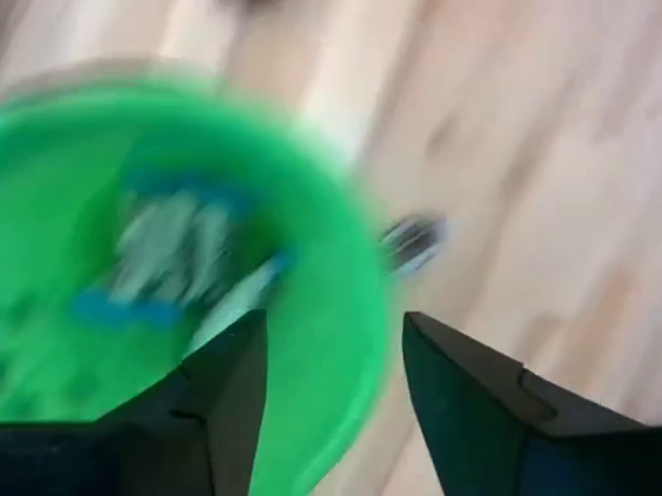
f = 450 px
[request] Tell me if the spot at (218, 376) is farther away than the spot at (98, 267).
[reply] No
[request] Tell me if the spot at (51, 255) is farther away than the spot at (589, 161).
[reply] No
[request] Tell me if the spot at (330, 368) is farther away than the spot at (608, 254).
[reply] No
[request] For this image, determine the depth of the spot at (498, 164). Answer in centimeters. Tell me briefly.
[reply] The distance between the lens and the spot at (498, 164) is 31.6 centimeters.
[request] Quick check: how far is the spot at (608, 254) from the spot at (589, 161) (centimeters)? Tell me briefly.
[reply] A string stretched from the spot at (608, 254) to the spot at (589, 161) would measure 7.6 centimeters.
